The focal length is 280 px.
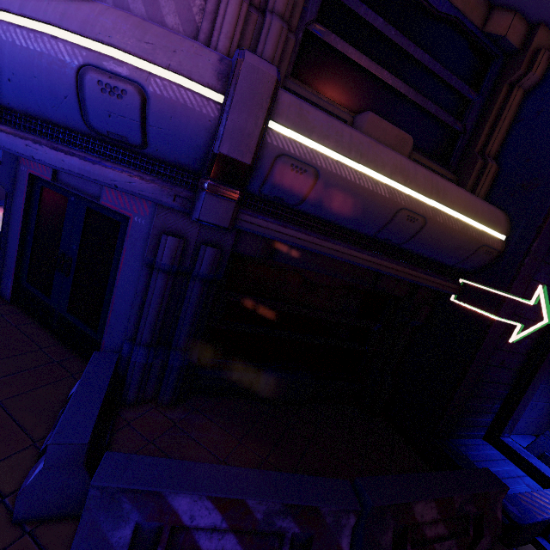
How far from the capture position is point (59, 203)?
4871mm

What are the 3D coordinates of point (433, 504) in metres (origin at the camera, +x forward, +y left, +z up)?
(3.20, -1.85, -2.67)

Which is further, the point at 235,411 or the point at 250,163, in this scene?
the point at 235,411

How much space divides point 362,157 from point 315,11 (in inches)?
88.1

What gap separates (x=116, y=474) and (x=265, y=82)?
3.80 metres

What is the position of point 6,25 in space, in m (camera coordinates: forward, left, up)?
(2.53, 2.47, 2.30)

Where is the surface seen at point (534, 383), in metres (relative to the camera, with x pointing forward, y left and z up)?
(5.70, -5.37, -2.25)

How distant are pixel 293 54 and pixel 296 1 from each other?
1.74 feet

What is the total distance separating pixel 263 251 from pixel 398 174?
7.23ft

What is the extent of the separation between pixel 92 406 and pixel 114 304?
173 centimetres

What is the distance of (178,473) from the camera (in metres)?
2.47

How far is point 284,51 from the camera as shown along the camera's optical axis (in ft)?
11.4

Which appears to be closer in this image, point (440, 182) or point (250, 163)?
point (250, 163)

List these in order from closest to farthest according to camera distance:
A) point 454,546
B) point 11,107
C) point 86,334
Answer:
point 11,107 < point 454,546 < point 86,334

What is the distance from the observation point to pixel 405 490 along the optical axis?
10.3 feet

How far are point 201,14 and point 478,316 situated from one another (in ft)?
20.1

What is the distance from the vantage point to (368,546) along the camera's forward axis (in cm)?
284

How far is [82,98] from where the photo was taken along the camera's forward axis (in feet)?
8.68

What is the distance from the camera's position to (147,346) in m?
4.09

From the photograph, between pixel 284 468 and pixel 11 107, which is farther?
pixel 284 468

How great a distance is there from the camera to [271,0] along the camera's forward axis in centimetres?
332

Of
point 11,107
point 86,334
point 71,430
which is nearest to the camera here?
point 71,430

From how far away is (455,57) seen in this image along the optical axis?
15.6 feet
